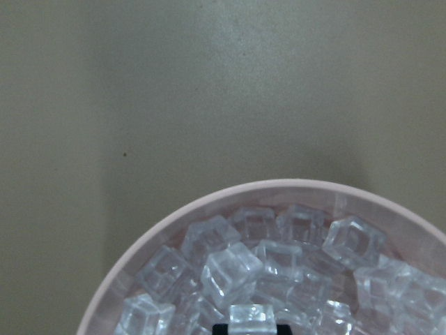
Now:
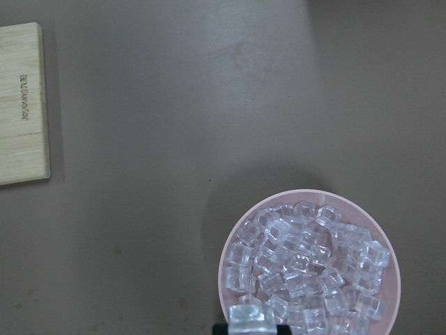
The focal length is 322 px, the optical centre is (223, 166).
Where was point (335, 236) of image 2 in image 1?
[365, 283]
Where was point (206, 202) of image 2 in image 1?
[117, 195]
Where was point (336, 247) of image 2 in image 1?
[366, 307]
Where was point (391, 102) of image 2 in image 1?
out of view
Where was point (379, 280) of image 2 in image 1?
out of view
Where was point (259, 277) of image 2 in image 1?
out of view
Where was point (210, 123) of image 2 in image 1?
[132, 49]
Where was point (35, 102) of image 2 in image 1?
out of view
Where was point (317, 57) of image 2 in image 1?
out of view
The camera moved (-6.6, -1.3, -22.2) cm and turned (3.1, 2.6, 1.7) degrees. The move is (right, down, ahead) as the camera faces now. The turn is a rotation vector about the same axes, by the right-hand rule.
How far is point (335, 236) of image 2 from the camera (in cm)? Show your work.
Same point in image 1: (365, 283)
Lens distortion: small
Corrected for the turn = (365, 283) rotated by (-3.1, -2.6, -1.7) degrees = (354, 297)
Parallax in y = 297 - 236 = 61 px
Pixels from centre = 297 - 166 = 131 px
Depth = (focal length * move down - pixels from centre * move ahead) / parallax = (322 * (-1.3) - 131 * (-22.2)) / 61 = (-418.6 - (-2908.2)) / 61 = 2489.6 / 61 = 40.8 cm
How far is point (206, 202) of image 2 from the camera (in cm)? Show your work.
Same point in image 1: (117, 195)
Lens distortion: small
Corrected for the turn = (117, 195) rotated by (-3.1, -2.6, -1.7) degrees = (101, 217)
Parallax in x = 101 - 206 = -105 px
Pixels from centre = 101 - 223 = -122 px
Depth = (focal length * move right - pixels from centre * move ahead) / parallax = (322 * (-6.6) - (-122) * (-22.2)) / (-105) = (-2125.2 - 2708.4) / (-105) = -4833.6 / (-105) = 46.0 cm
